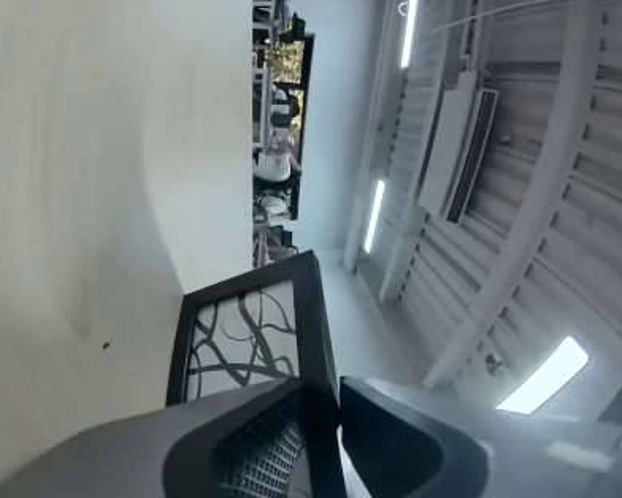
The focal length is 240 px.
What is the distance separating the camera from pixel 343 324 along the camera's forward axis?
2868 millimetres

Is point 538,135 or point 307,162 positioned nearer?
point 538,135

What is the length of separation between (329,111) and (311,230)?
6.520 feet

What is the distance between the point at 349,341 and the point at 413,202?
1.79m

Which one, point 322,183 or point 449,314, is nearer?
point 449,314

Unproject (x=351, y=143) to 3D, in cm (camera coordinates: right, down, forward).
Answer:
(63.4, -172.1, 370.6)

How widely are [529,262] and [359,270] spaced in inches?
103.04

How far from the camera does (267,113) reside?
6.338 feet

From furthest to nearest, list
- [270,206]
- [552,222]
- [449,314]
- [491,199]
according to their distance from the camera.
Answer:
[270,206], [449,314], [491,199], [552,222]

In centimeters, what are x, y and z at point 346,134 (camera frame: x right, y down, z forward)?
(54.7, -185.0, 363.6)

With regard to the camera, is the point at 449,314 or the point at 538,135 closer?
the point at 538,135

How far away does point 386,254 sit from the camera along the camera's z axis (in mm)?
3519

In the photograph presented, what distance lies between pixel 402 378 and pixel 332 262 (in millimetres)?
2182

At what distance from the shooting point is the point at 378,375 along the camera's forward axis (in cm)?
228.0

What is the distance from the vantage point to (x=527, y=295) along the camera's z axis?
1365 mm

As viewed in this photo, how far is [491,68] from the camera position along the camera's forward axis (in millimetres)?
1637

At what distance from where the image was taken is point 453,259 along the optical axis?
7.312 feet

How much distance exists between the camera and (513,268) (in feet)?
4.43

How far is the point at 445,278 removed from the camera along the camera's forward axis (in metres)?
2.32

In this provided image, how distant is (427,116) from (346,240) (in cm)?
254.2

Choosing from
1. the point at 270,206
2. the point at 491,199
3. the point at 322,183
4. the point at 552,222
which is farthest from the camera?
the point at 322,183

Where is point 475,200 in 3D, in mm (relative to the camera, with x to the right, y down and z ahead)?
(1541, -483, 1965)

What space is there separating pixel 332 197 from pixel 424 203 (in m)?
1.95
